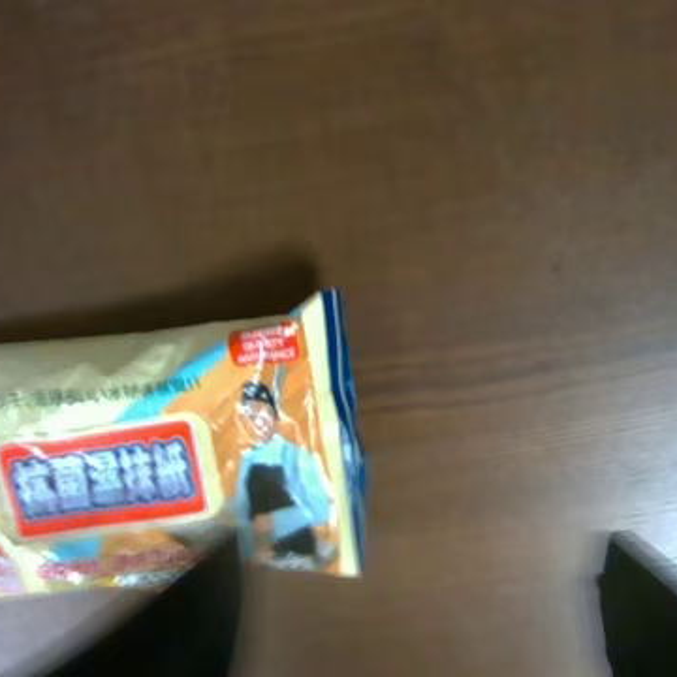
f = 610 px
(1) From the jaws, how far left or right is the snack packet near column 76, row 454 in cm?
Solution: left 15.0 cm
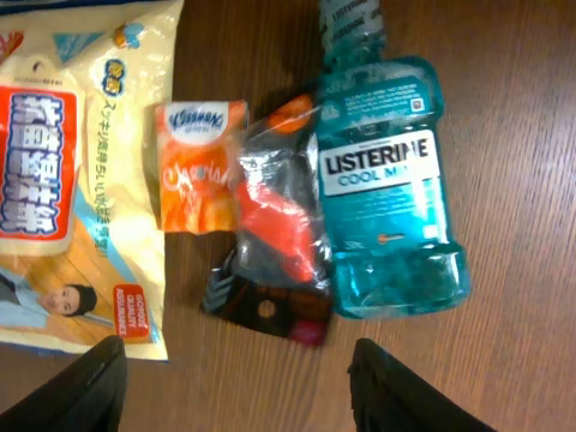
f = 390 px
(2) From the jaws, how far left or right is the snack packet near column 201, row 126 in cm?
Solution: left 2.1 cm
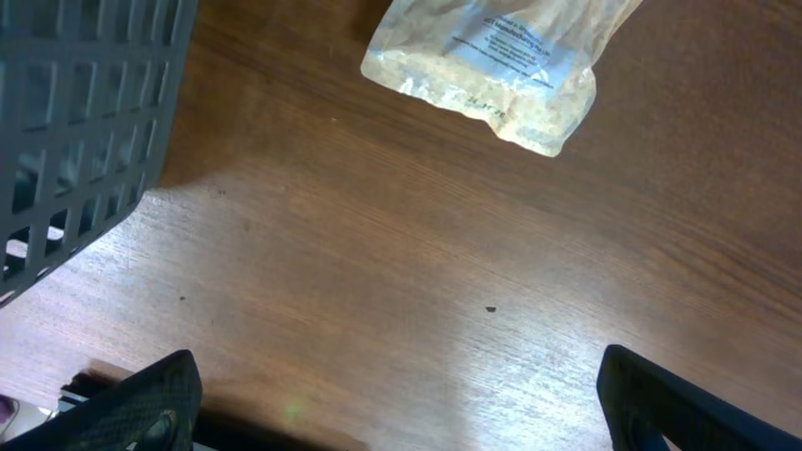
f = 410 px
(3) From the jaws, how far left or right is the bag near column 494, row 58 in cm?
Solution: right 5.4 cm
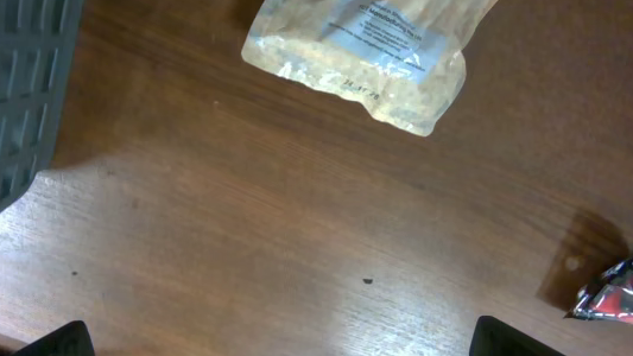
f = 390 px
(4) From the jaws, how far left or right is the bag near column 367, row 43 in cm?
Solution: right 5.1 cm
